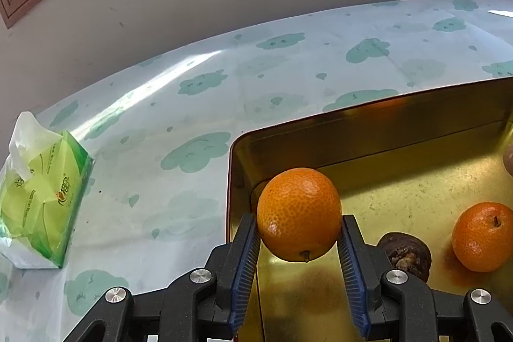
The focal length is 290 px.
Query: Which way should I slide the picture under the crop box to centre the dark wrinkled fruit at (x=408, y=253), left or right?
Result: left
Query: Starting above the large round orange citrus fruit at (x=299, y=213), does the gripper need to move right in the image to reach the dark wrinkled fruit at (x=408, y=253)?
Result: yes
